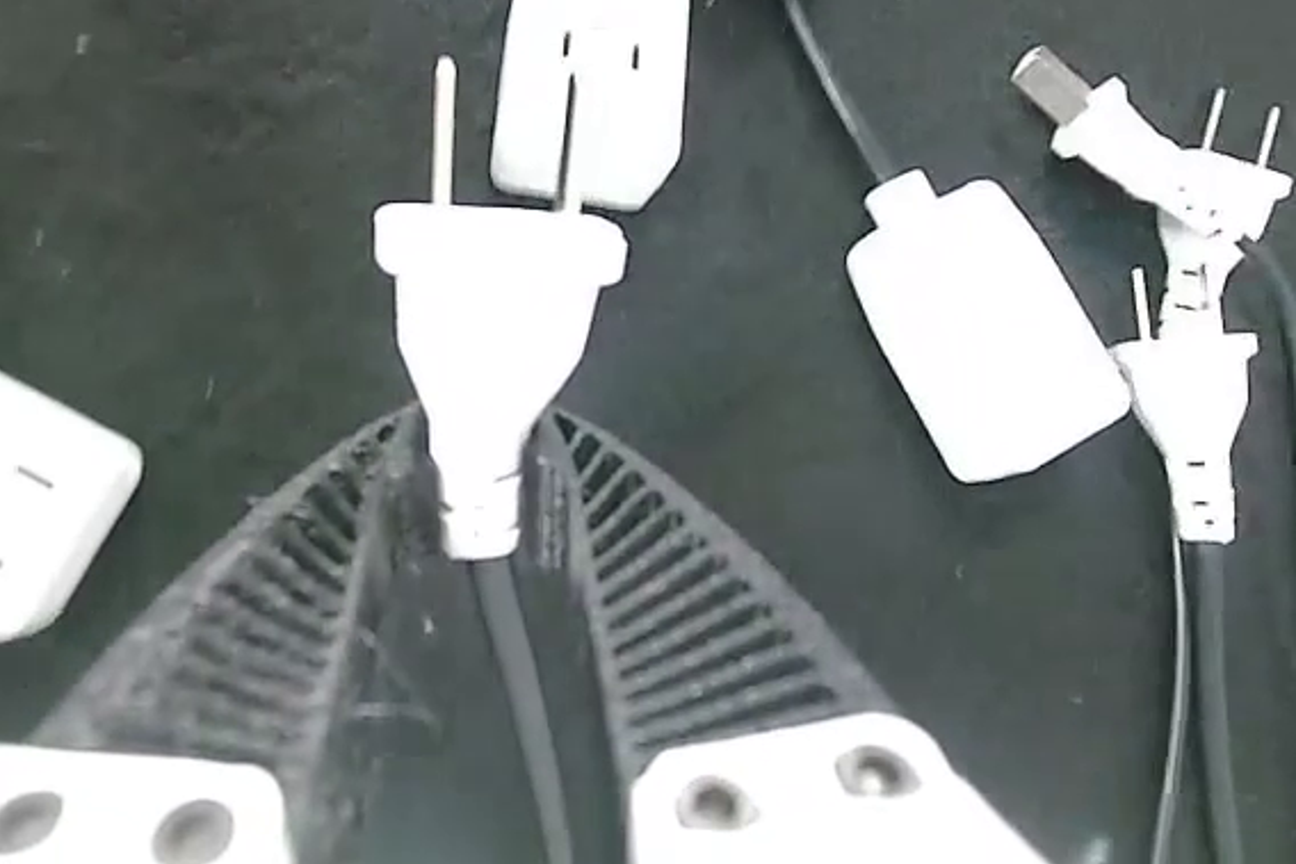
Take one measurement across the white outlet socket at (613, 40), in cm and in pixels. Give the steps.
Real size ≈ 3.1 cm
Endpoints: (508, 31), (687, 48)
Size in the image = √((687 - 508)² + (48 - 31)²) = 180 px
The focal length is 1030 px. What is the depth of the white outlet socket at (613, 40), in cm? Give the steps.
Depth = focal length × real size / size in the image = 1030 × 3.1 / 180 = 17.7 cm
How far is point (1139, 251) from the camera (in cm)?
21.4
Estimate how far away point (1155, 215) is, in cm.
21.5
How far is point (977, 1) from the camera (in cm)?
21.6
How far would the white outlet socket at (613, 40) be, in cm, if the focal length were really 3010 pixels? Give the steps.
Depth = focal length × real size / size in the image = 3010 × 3.1 / 180 = 51.8 cm
